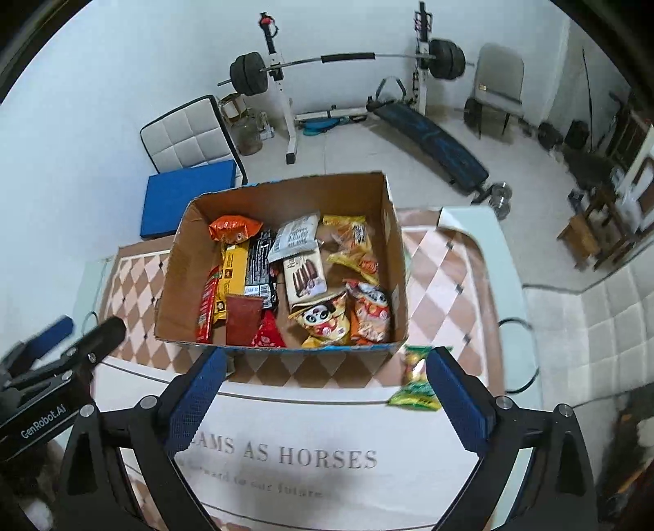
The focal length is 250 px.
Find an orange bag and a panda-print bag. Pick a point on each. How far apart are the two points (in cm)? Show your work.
Orange bag: at (233, 227), depth ~ 38.2 cm
Panda-print bag: at (325, 319), depth ~ 32.9 cm
Offset across the image ~ 20.0 cm
Depth offset = 38.2 - 32.9 = 5.3 cm
Straight-line distance = sqrt(offset across the image**2 + depth offset**2) = sqrt(20.0**2 + 5.3**2) = 20.7 cm
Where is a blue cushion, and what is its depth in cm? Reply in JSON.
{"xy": [184, 196], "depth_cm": 86.5}
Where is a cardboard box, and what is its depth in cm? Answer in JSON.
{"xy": [180, 262], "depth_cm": 36.7}
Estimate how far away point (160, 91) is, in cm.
79.5
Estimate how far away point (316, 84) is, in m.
1.502
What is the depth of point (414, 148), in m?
1.564
